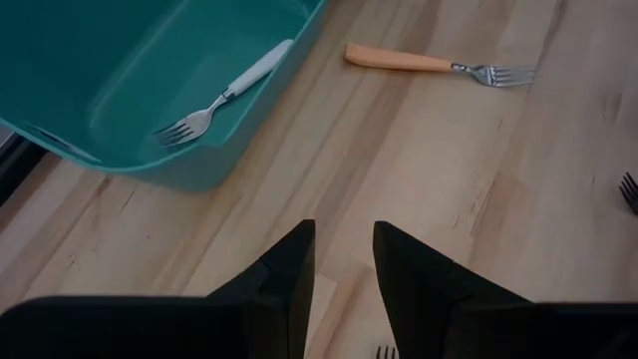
Find which of point column 356, row 271 and point column 404, row 82 lies farther from the camera.
Answer: Point column 404, row 82
I want the depth gap: how far behind point column 228, row 284 is point column 30, row 258, in centimeters?
Answer: Approx. 20.7 centimetres
Camera-to-point column 433, row 216 range, in centimeters?
Answer: Approx. 29.6 centimetres
Using depth, how far is point column 369, row 130 from point column 433, row 216, in centimeters?
Answer: Approx. 10.2 centimetres
Work out how far point column 369, row 130 is from the camera's viewpoint. (in centimeters)
Answer: Approx. 31.8 centimetres
Work out how far point column 570, row 96 is from the camera's viewpoint. (in centimeters)
Answer: Approx. 33.9 centimetres
